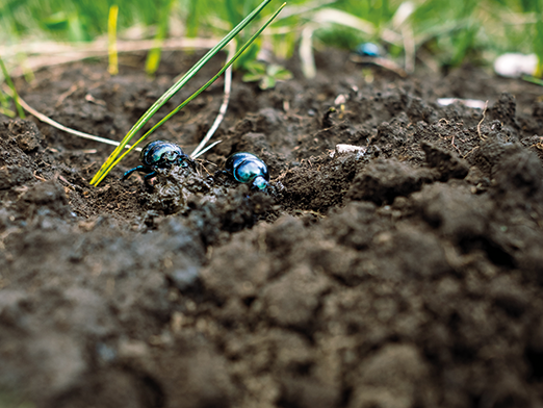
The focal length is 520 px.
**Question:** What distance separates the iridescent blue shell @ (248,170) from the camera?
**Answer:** 0.164 m

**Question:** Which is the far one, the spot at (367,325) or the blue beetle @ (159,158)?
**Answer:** the blue beetle @ (159,158)

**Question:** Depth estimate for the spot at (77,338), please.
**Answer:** 0.110 m

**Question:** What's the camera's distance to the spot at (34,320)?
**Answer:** 0.112 m

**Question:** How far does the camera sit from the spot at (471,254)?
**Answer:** 0.120 m

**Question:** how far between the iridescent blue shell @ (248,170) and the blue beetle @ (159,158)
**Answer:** 0.030 m

